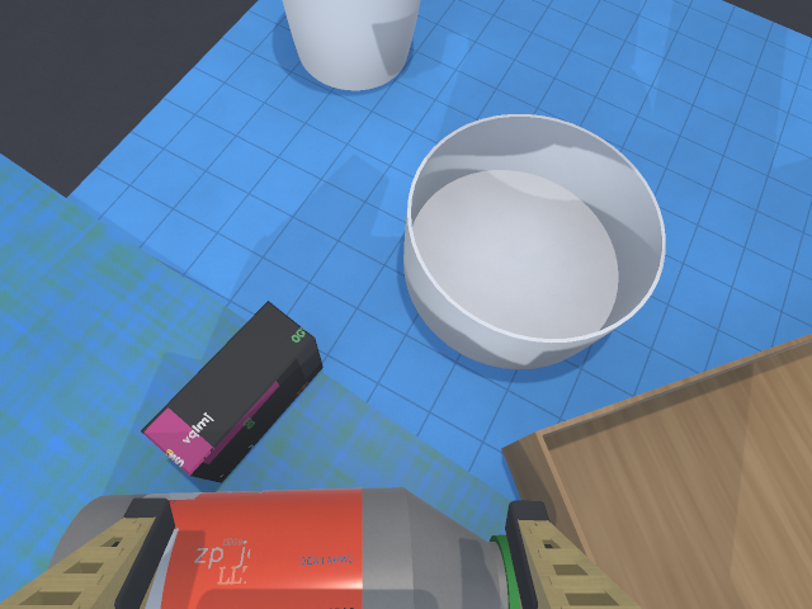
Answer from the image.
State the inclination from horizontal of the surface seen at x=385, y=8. 87°
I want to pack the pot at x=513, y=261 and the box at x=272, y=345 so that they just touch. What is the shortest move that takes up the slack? 0.05 m
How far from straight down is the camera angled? 22°
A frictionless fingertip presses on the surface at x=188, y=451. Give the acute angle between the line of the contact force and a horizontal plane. 90°
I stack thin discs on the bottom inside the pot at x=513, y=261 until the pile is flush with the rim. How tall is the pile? 0.04 m
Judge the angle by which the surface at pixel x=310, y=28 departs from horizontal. 85°
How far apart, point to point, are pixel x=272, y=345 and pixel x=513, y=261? 0.12 m
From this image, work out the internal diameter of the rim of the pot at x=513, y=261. 0.11 m
